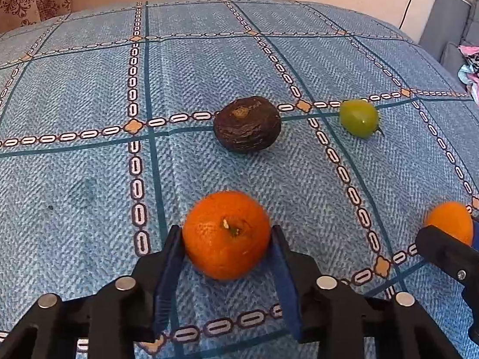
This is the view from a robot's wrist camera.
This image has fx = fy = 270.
deeper of the blue patterned bedspread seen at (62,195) and the round orange tangerine: The blue patterned bedspread.
gripper opening for the round orange tangerine: 0.037 metres.
